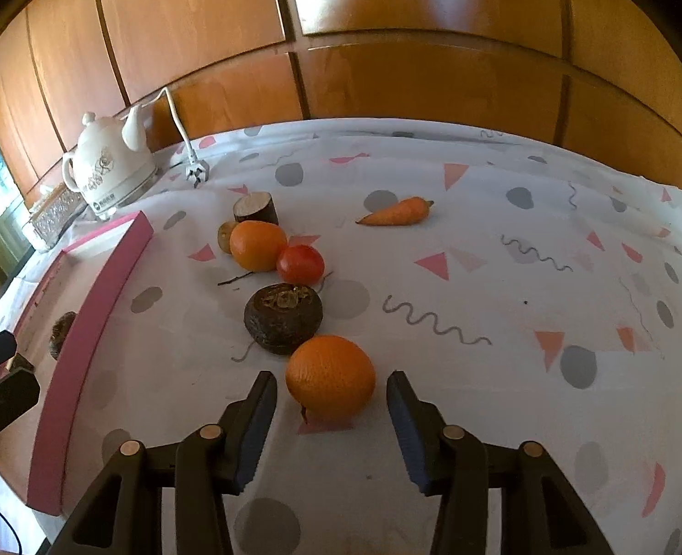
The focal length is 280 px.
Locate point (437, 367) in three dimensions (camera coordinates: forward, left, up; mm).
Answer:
(136, -51, -46)

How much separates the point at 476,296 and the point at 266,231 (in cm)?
14.4

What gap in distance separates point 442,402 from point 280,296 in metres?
0.102

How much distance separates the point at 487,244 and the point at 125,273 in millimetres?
317

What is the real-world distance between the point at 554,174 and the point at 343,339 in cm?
34.6

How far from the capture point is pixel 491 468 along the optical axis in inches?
2.35

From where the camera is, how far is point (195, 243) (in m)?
0.231

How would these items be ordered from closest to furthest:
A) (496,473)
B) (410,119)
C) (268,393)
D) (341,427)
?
(496,473) → (268,393) → (341,427) → (410,119)

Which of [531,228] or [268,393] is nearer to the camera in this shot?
[268,393]

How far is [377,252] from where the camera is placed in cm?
20.2

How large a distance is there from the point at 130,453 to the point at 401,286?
167mm

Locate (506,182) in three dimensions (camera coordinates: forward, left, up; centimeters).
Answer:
(22.9, -16.0, 9.5)

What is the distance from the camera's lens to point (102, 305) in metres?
0.174

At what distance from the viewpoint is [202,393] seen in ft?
0.437

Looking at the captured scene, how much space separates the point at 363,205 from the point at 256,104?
29.4cm

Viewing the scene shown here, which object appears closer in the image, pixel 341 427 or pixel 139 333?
pixel 341 427

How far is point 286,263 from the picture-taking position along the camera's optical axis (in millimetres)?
175

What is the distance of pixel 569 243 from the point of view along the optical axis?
190 millimetres

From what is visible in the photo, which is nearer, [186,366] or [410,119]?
[186,366]

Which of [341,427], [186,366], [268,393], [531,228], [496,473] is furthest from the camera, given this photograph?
[531,228]

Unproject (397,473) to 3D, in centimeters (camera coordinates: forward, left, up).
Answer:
(10.0, -2.6, -8.5)

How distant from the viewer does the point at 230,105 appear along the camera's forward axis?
381mm

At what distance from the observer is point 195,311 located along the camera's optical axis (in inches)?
6.91
